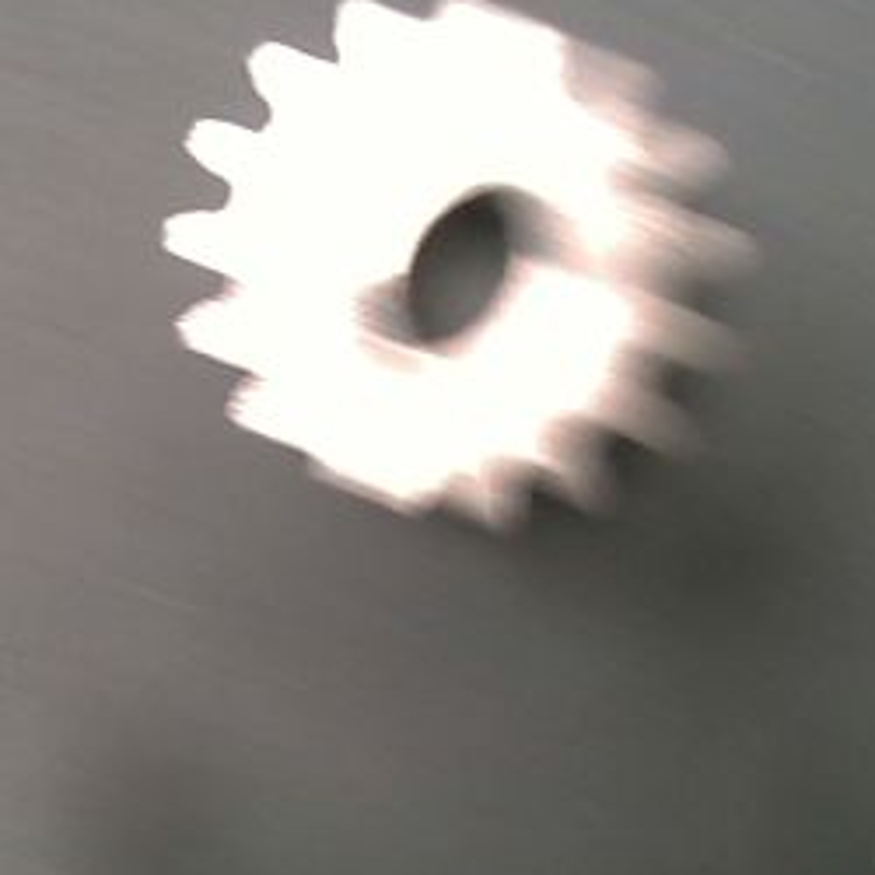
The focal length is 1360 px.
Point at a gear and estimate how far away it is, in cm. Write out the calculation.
Pixel: (432, 117)
Endpoints: (354, 486), (549, 30)
Span in the image = sqrt((549 - 354)^2 + (486 - 30)^2) = 496 px
Actual span ≈ 4.1 cm
Distance = focal length * actual span / span in the image = 1360 * 4.1 / 496 = 11.2 cm
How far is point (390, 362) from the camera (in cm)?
11.3
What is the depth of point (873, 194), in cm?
13.0
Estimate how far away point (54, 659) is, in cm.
14.5
